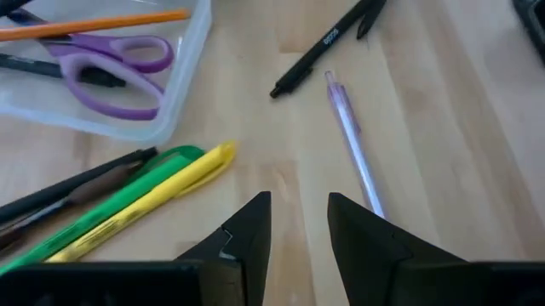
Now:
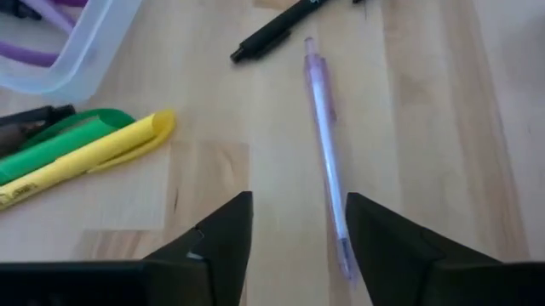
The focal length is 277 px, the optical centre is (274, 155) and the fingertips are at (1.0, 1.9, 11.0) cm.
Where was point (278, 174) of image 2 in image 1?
[322, 182]
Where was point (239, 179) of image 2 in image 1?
[292, 190]
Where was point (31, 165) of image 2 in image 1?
[135, 195]
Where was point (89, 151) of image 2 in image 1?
[175, 180]
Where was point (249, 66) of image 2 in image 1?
[285, 99]
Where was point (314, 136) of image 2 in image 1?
[346, 147]
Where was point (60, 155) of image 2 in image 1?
[155, 185]
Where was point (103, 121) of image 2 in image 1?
[183, 156]
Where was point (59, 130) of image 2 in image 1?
[152, 166]
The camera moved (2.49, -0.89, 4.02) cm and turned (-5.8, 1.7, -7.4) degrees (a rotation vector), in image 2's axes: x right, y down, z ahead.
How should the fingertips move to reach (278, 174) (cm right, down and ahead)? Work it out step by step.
Same point in image 1: (322, 182)
Lens distortion: small
Corrected for the turn = (322, 182) rotated by (5.8, -1.7, 7.4) degrees = (311, 159)
Parallax in x = 311 - 278 = 33 px
Pixels from centre = 311 - 274 = 37 px
Depth = (focal length × move right - pixels from centre × move ahead) / parallax = (277 × 2.49 - 37 × 4.02) / 33 = (689.73 - 148.74) / 33 = 540.99 / 33 = 16.4 cm
Right of the camera = (x - centre x) × depth / focal length = (278 - 274) × 16.4 / 277 = 0.2 cm
Down from the camera = (y - centre y) × depth / focal length = (174 - 155) × 16.4 / 277 = 1.1 cm
From the fingertips = (right, down, depth) - fingertips = (0.2, 1.1, 16.4) - (1.0, 1.9, 11.0) = (-0.8, -0.8, 5.4) cm
If I closed now, would that point be between the fingertips? no
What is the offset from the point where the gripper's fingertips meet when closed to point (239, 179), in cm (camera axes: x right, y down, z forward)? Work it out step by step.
Same point in image 1: (292, 190)
Lens distortion: small
Corrected for the turn = (292, 190) rotated by (5.8, -1.7, 7.4) degrees = (281, 163)
Parallax in x = 281 - 239 = 42 px
Pixels from centre = 281 - 274 = 7 px
Depth = (focal length × move right - pixels from centre × move ahead) / parallax = (277 × 2.49 - 7 × 4.02) / 42 = (689.73 - 28.14) / 42 = 661.59 / 42 = 15.8 cm
Right of the camera = (x - centre x) × depth / focal length = (239 - 274) × 15.8 / 277 = -2.0 cm
Down from the camera = (y - centre y) × depth / focal length = (179 - 155) × 15.8 / 277 = 1.4 cm
From the fingertips = (right, down, depth) - fingertips = (-2.0, 1.4, 15.8) - (1.0, 1.9, 11.0) = (-3.0, -0.5, 4.8) cm
If I closed now, would that point be between the fingertips? no
